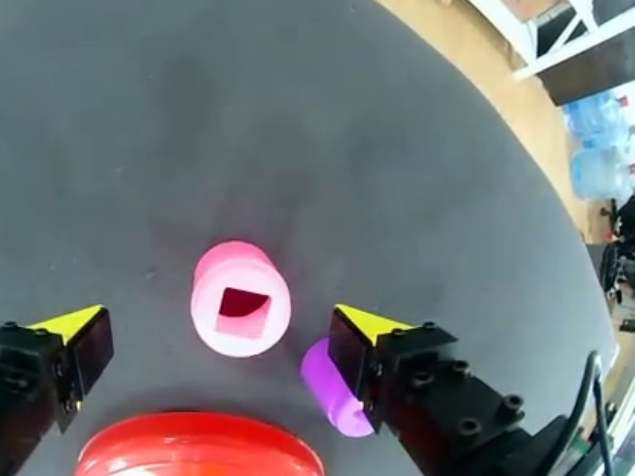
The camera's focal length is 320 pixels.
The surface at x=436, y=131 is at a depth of 18.3 cm.
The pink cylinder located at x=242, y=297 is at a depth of 10.7 cm.
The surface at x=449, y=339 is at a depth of 8.2 cm.
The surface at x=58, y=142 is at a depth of 11.9 cm.
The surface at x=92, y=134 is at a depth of 12.5 cm.
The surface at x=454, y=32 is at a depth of 102.0 cm.
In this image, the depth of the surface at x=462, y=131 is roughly 19.0 cm.
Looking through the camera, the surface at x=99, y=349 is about 8.5 cm away.
